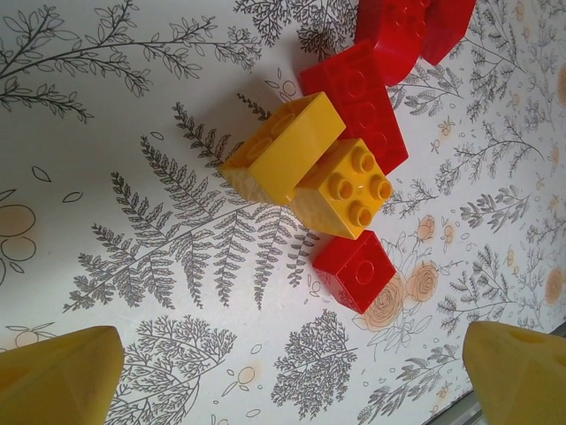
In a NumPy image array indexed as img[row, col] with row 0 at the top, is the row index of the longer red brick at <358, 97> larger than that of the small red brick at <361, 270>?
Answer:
no
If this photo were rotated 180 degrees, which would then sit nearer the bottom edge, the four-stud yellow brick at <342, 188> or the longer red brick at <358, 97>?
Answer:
the longer red brick
